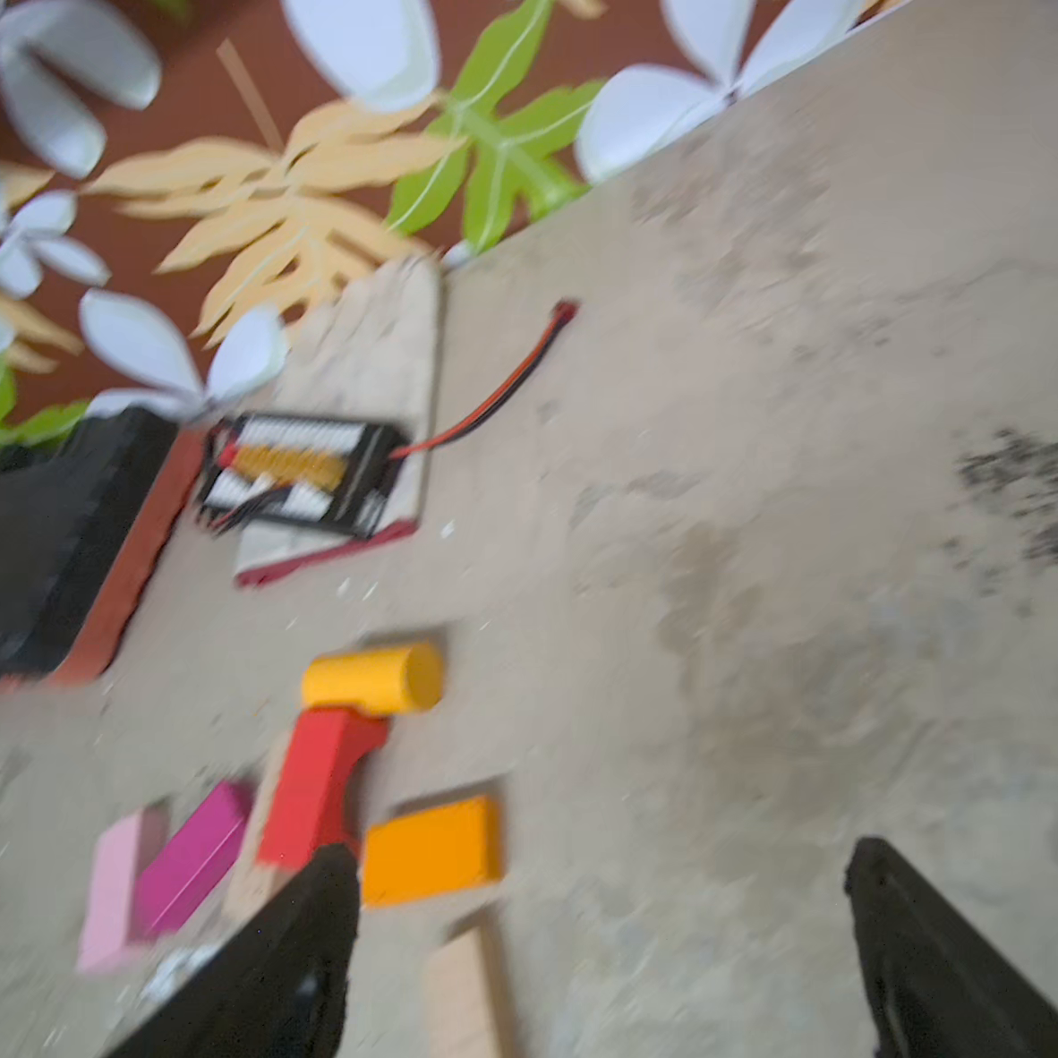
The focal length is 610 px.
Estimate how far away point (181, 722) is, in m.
0.352
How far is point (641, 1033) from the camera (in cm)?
19.6
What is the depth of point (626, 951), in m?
0.209
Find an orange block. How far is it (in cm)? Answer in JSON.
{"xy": [430, 852], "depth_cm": 24.0}
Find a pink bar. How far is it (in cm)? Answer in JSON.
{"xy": [174, 885], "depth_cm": 28.4}
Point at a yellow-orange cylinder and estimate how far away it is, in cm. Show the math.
Location: (382, 680)
Edges: (301, 694), (442, 673)
Size in the image = √((442 − 301)² + (694 − 673)²) = 143 px
Actual size ≈ 6.7 cm
Distance from the camera = focal length × actual size ÷ size in the image = 610 × 6.7 ÷ 143 = 28.6 cm
